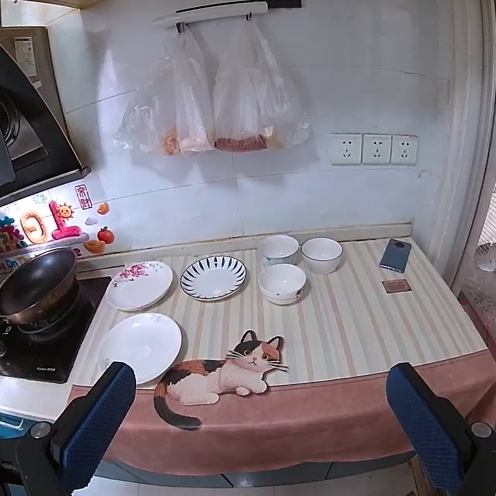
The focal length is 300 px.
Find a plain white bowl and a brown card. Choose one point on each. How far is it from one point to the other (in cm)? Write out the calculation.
Plain white bowl: pixel (321, 253), depth ≈ 84.7 cm
Brown card: pixel (391, 286), depth ≈ 75.4 cm
Gap in the image plane ≈ 20.0 cm
Depth gap = 84.7 - 75.4 = 9.3 cm
Distance = √(gap in the image plane² + depth gap²) = √(20.0² + 9.3²) = 22.1 cm
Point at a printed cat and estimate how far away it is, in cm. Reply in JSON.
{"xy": [190, 381], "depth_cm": 58.6}
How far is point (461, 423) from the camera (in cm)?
6.9
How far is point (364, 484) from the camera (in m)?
0.977
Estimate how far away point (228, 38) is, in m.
0.541
